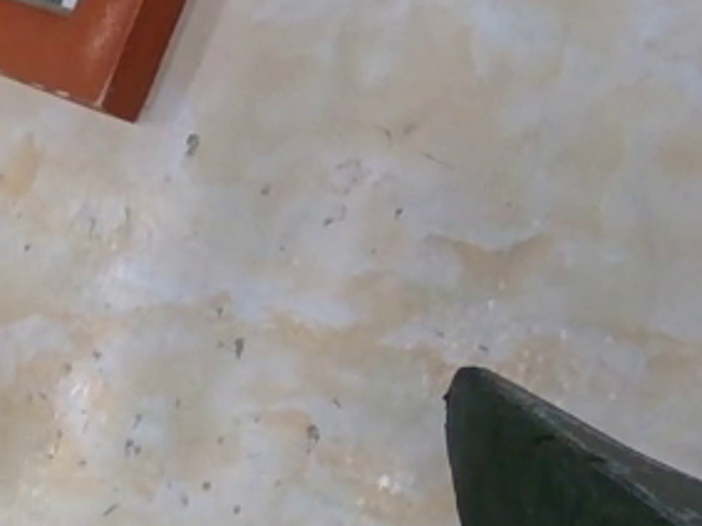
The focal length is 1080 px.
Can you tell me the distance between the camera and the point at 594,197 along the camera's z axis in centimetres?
25.5

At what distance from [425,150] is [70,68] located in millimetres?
97

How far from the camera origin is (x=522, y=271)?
258 mm

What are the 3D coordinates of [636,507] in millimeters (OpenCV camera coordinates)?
(25, 22, 102)

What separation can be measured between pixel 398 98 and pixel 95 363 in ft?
0.354

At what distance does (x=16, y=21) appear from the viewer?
288 millimetres

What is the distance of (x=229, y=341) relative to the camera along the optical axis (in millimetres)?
279

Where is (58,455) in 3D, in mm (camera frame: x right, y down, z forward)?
(-82, 54, 291)

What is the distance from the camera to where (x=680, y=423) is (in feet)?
0.802

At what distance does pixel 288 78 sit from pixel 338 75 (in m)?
0.014

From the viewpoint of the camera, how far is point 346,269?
271mm

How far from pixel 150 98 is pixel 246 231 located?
4.9 centimetres

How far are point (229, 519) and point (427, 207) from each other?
0.305 ft

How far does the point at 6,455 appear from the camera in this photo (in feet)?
0.972

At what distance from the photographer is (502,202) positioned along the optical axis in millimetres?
261

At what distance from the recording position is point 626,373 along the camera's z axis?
0.249 meters

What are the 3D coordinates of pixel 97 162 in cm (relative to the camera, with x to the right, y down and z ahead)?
(-7.2, -2.9, 29.8)

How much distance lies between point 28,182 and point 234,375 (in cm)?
8.7
